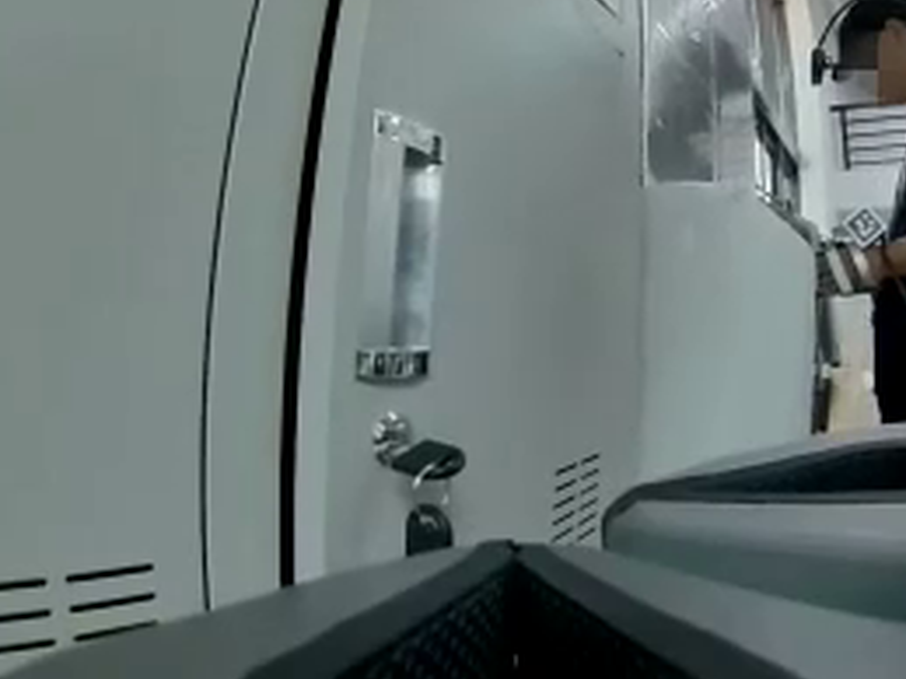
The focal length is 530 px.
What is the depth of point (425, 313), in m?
0.248
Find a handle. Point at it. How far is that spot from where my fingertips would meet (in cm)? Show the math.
Where the fingertips would meet: at (555, 536), depth: about 11.0 cm
Handle: at (404, 155), depth: about 23.8 cm
Forward = object depth - fingertip depth = 23.8 - 11.0 = 12.8 cm
Right of the fingertips: about -6.2 cm
Down from the fingertips: about -11.8 cm
Total distance = sqrt(forward^2 + right^2 + down^2) = sqrt(12.8^2 + (-6.2)^2 + (-11.8)^2) = 18.5 cm
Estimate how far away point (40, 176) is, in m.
0.126
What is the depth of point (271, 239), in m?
0.189
